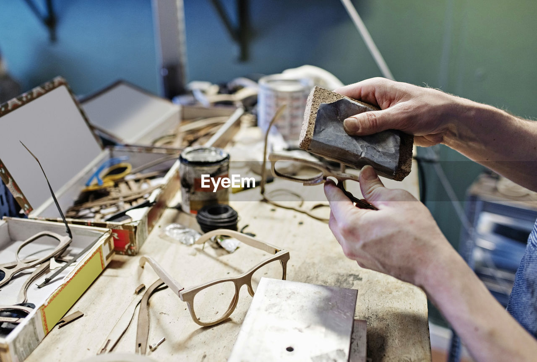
### the cork sanding block at <350, 147>, width
Round it. Use a full sentence.
In reality, the cork sanding block at <350, 147> is 7 cm wide.

### open gripper how much for the open tin can at <203, 177>? Round it. Use a full sentence.
In reality, the open tin can at <203, 177> is 6 cm wide.

### Estimate the camera's range to the cork sanding block at <350, 147>. Round it. Use a full sentence.
The z-distance from the camera to the cork sanding block at <350, 147> is 62 cm.

### From end to end, how long is the cork sanding block at <350, 147>? Round it. Use a full sentence.
The longest side of the cork sanding block at <350, 147> is approximately 13 cm.

